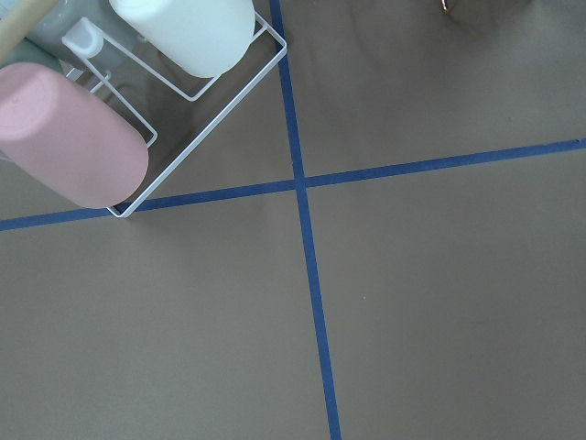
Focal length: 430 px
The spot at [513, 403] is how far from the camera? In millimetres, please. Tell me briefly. From the viewpoint of this photo, the spot at [513, 403] is 391 millimetres away.
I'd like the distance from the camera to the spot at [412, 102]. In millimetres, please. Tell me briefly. The depth of the spot at [412, 102] is 398 millimetres.
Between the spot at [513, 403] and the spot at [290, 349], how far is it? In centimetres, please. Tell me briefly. The spot at [290, 349] and the spot at [513, 403] sit about 21.0 centimetres from each other.
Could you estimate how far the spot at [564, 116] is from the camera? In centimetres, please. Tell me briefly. Along the camera's viewing axis, the spot at [564, 116] is 39.5 centimetres out.
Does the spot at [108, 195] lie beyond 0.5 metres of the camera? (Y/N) N
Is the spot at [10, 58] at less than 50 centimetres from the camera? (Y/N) Y
